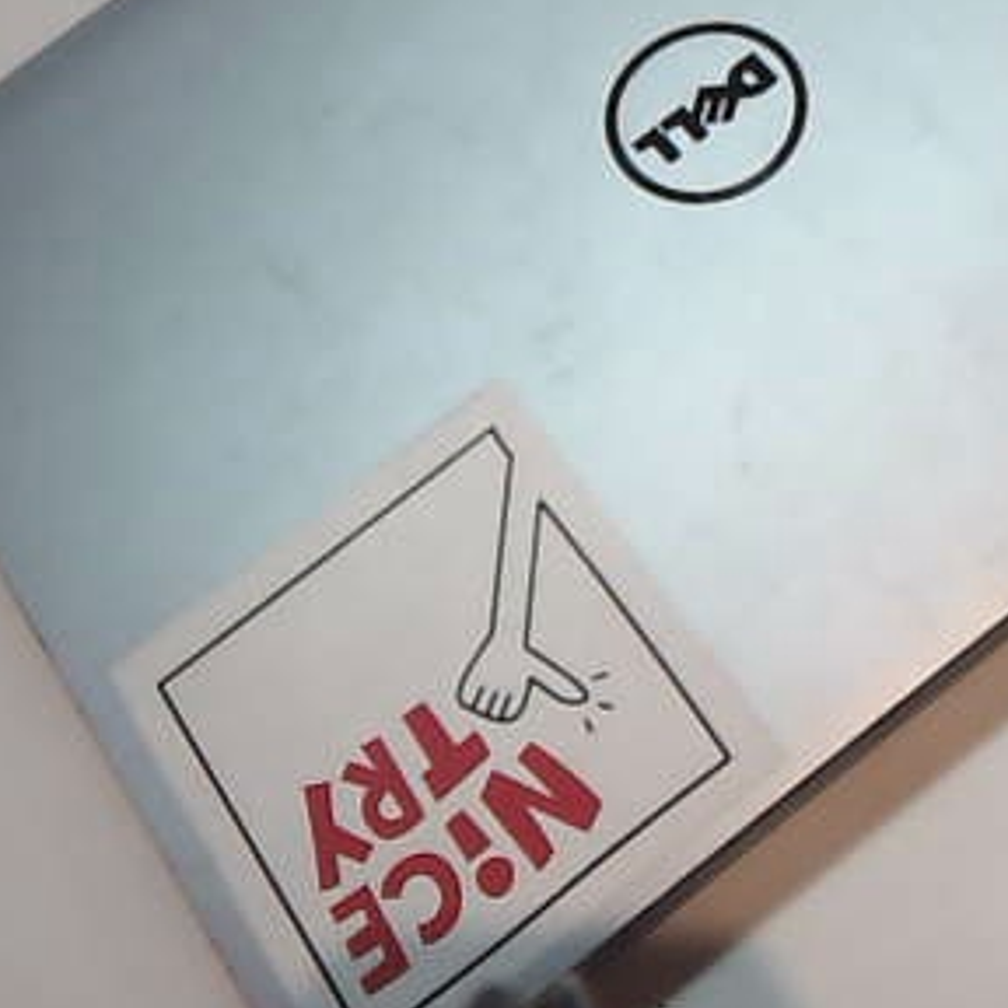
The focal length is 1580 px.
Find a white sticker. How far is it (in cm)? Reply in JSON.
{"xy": [442, 736], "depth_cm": 27.8}
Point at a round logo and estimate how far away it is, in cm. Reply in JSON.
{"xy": [708, 106], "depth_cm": 31.1}
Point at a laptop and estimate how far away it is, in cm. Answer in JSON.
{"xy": [582, 292], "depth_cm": 30.2}
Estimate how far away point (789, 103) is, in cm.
30.8
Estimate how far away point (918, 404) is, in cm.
28.3
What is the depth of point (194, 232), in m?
0.323
